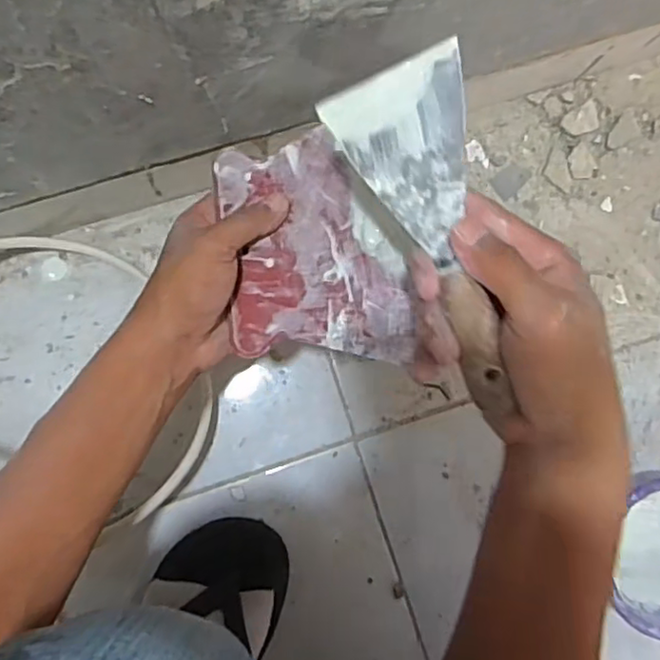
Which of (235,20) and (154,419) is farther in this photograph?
(154,419)

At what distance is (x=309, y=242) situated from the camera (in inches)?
15.92

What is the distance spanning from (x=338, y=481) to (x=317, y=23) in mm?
368

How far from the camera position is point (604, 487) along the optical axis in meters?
0.30

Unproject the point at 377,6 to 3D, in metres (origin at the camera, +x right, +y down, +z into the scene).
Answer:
(0.027, -0.184, 0.361)

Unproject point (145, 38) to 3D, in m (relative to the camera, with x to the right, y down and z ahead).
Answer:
(-0.094, -0.148, 0.323)

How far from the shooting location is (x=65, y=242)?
562 mm

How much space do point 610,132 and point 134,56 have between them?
1.477 ft

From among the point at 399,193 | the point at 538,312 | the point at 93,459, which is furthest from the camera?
the point at 93,459

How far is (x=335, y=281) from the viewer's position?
0.40 meters

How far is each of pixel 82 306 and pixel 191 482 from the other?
18.2 centimetres

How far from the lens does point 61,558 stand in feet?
1.16

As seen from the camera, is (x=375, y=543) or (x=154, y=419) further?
(x=375, y=543)

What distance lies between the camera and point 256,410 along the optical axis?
0.56 metres

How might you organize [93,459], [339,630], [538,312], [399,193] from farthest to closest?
1. [339,630]
2. [93,459]
3. [399,193]
4. [538,312]

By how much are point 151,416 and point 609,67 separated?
51.8cm

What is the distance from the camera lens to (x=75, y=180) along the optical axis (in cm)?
45.9

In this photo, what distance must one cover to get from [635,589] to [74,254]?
56.8 cm

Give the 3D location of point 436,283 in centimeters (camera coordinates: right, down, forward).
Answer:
(5.1, -2.2, 30.8)

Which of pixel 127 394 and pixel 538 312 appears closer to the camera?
pixel 538 312

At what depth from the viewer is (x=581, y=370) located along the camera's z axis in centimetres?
28.0

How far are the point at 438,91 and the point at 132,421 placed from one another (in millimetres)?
248

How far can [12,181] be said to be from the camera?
43.1cm
